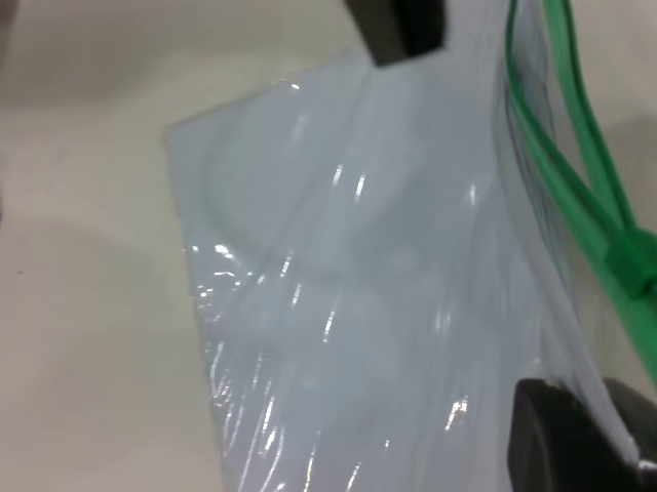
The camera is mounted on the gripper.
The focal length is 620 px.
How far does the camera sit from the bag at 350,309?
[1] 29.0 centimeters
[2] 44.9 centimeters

[1] 29.0 centimeters

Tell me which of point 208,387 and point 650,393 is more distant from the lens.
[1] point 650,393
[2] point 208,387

[2] point 208,387

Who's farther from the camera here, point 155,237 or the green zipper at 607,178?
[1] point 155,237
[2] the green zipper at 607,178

[1] point 155,237

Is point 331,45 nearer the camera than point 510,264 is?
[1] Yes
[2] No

[2] No

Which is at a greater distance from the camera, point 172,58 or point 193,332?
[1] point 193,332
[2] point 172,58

[2] point 172,58

